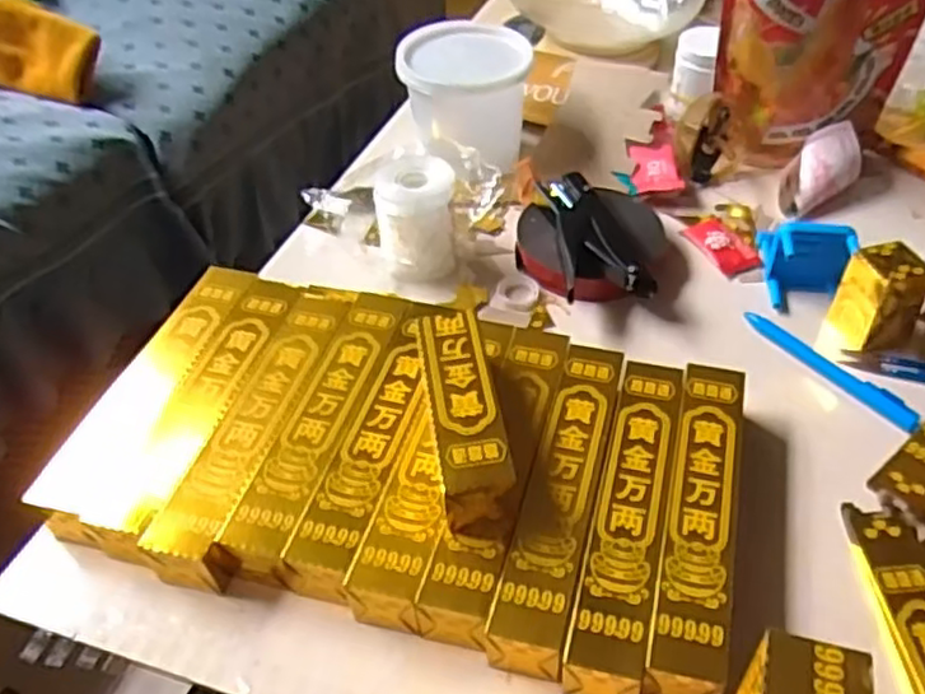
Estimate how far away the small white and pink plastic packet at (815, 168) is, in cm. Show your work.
Edge pixels: (777, 199), (860, 144)
Physical size ~ 9.8 cm
Size in pixels = sqrt((860 - 777)**2 + (199 - 144)**2) = 100 px
Focal length ~ 800 px
Depth = focal length * physical size / size in pixels = 800 * 9.8 / 100 = 78.4 cm
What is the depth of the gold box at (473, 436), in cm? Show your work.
Edge pixels: (452, 310), (487, 536)
Physical size ~ 14.8 cm
Size in pixels = sqrt((487 - 452)**2 + (536 - 310)**2) = 229 px
Depth = focal length * physical size / size in pixels = 800 * 14.8 / 229 = 51.7 cm
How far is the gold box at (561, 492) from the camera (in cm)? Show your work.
Edge pixels: (586, 346), (517, 673)
Physical size ~ 22.1 cm
Size in pixels = sqrt((586 - 517)**2 + (673 - 346)**2) = 334 px
Depth = focal length * physical size / size in pixels = 800 * 22.1 / 334 = 52.9 cm
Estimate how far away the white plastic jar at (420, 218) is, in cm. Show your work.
Edge pixels: (414, 154), (415, 283)
Physical size ~ 11.3 cm
Size in pixels = sqrt((415 - 414)**2 + (283 - 154)**2) = 129 px
Depth = focal length * physical size / size in pixels = 800 * 11.3 / 129 = 70.1 cm
